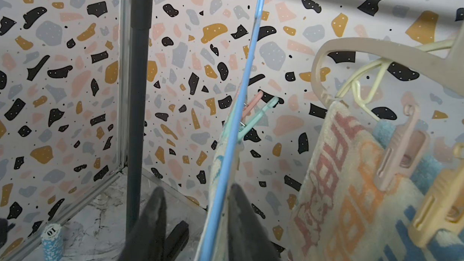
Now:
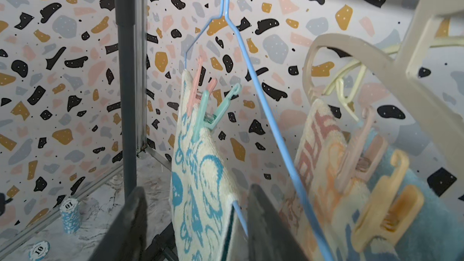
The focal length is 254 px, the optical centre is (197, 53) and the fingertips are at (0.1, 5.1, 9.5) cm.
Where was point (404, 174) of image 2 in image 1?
out of view
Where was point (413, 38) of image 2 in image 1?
out of view
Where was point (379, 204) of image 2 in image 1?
[443, 197]
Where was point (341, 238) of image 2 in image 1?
[391, 235]
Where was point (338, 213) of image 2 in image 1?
[382, 211]
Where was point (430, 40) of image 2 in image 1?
out of view
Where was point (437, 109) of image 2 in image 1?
out of view
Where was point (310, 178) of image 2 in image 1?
[334, 180]
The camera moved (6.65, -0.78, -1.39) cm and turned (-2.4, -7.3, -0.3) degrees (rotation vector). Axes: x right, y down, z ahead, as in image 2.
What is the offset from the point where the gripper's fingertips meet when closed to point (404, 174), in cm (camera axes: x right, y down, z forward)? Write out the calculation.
Match in image 1: out of view, so can't triangulate
Depth by eye ≈ 15.3 cm
Right of the camera ≈ 12.4 cm
Down from the camera ≈ 6.8 cm
Offset = (right, down, depth) − fingertips = (12.4, 6.8, 15.3) − (0.1, 5.1, 9.5) = (12.3, 1.7, 5.8) cm
Is that point where the fingertips would close? no
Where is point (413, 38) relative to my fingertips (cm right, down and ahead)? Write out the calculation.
Match in image 1: out of view, so can't triangulate
Depth by eye ≈ 15.7 cm
Right of the camera = (x − centre x) × depth ÷ focal length = (413 − 197) × 15.7 ÷ 254 = 13.4 cm
Down from the camera = (y − centre y) × depth ÷ focal length = (38 − 53) × 15.7 ÷ 254 = -0.9 cm
Offset = (right, down, depth) − fingertips = (13.4, -0.9, 15.7) − (0.1, 5.1, 9.5) = (13.3, -6.0, 6.2) cm
Is that point where the fingertips would close? no
